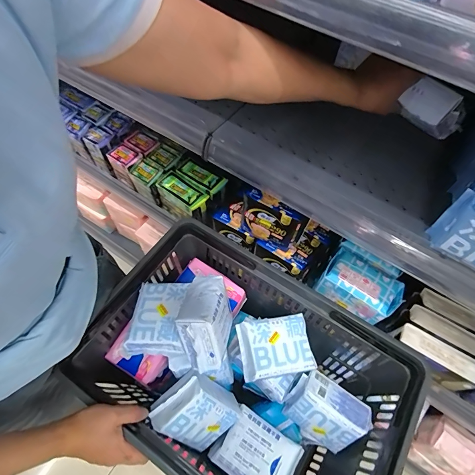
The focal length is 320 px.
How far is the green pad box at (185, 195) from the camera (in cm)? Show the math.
Endpoints: (156, 182), (203, 213)
Real size ~ 13.6 cm
Apparent size = sqrt((203 - 156)**2 + (213 - 182)**2) = 56 px
Distance from the camera = focal length * real size / apparent size = 320 * 13.6 / 56 = 77.7 cm
